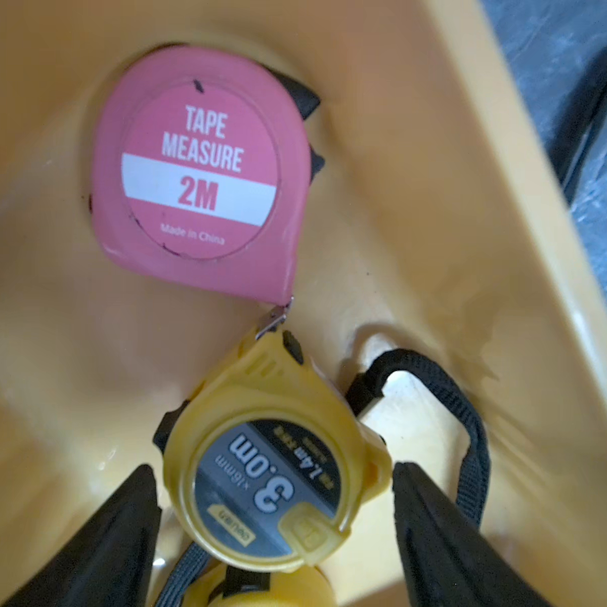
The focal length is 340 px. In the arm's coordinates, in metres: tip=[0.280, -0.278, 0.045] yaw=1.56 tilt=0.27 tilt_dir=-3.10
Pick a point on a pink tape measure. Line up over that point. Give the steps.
Pink tape measure: pixel (207, 163)
Where the gripper would land: (270, 485)
Gap right in the picture: about -0.015 m
Gap up in the picture: about 0.082 m
Picture right, in the arm's axes = (cos(yaw), sin(yaw)) = (cos(1.56), sin(1.56)) = (0.011, 1.000)
Picture up, in the arm's axes = (-sin(yaw), cos(yaw)) = (-1.000, 0.011)
Move = gap right * picture right + gap up * picture up = -0.015 * (0.011, 1.000) + 0.082 * (-1.000, 0.011) = (-0.082, -0.014) m
New position = tip + move = (0.280, -0.278) + (-0.082, -0.014) = (0.198, -0.292) m
Length of the move = sqrt((-0.082)^2 + (-0.014)^2) = 0.083 m
Already lined up (within 0.02 m)? 0.083 >= 0.02, so no
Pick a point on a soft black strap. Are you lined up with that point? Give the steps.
Soft black strap: pixel (409, 361)
Where the gripper would land: (270, 485)
Gap right in the picture: about 0.047 m
Gap up in the picture: about 0.024 m
Picture right, in the arm's axes = (cos(yaw), sin(yaw)) = (cos(1.56), sin(1.56)) = (0.011, 1.000)
Picture up, in the arm's axes = (-sin(yaw), cos(yaw)) = (-1.000, 0.011)
Move = gap right * picture right + gap up * picture up = 0.047 * (0.011, 1.000) + 0.024 * (-1.000, 0.011) = (-0.023, 0.047) m
New position = tip + move = (0.280, -0.278) + (-0.023, 0.047) = (0.257, -0.231) m
Length of the move = sqrt((-0.023)^2 + 0.047^2) = 0.052 m
Lined up (within 0.02 m)? 0.052 >= 0.02, so no
